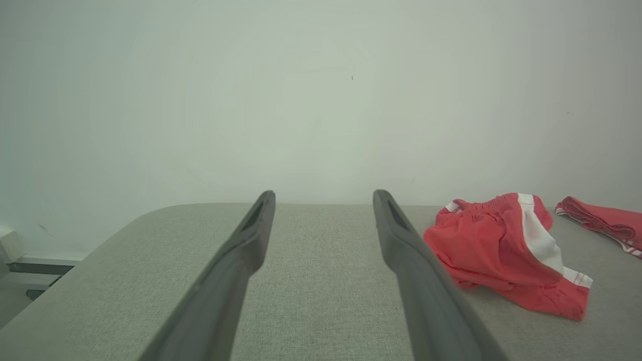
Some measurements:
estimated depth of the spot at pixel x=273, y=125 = 58 centimetres
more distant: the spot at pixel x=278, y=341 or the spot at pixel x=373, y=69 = The spot at pixel x=373, y=69
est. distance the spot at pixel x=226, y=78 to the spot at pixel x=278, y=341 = 53 centimetres
